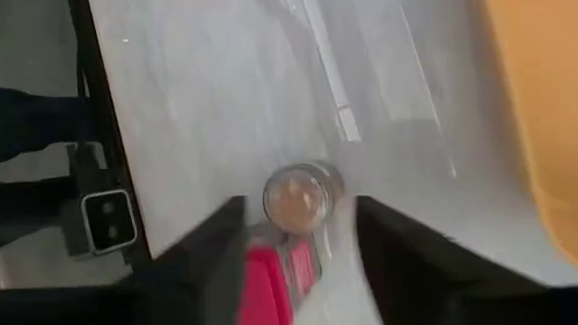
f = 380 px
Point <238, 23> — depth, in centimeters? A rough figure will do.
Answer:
27 centimeters.
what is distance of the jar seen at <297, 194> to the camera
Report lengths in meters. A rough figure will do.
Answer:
0.21 meters.
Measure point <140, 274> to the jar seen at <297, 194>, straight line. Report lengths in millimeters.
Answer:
146 millimeters.
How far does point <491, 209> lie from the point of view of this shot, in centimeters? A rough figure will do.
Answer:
23 centimeters.
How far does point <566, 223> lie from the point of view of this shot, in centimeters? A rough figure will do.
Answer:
20 centimeters.
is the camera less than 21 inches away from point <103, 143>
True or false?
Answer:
True.
